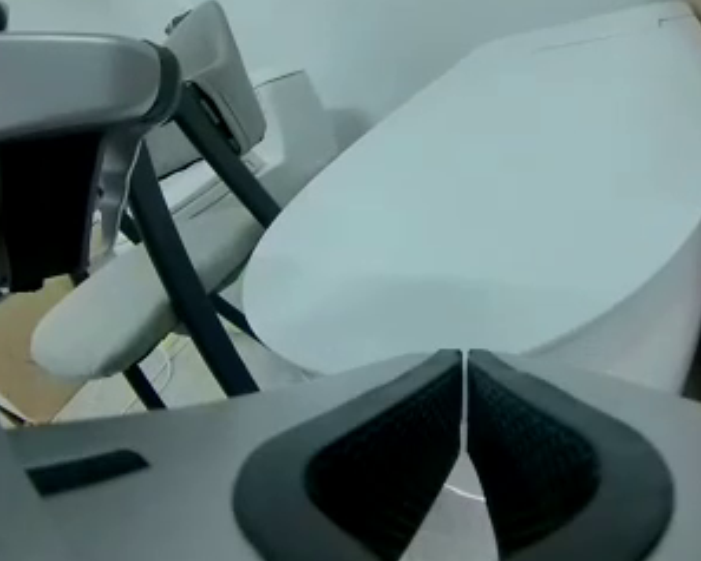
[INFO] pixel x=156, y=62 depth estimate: 93 mm
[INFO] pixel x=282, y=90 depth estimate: 977 mm
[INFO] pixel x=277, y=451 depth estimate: 73 mm
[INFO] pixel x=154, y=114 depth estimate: 103 mm
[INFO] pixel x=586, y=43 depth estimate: 323 mm
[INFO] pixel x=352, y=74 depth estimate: 1066 mm
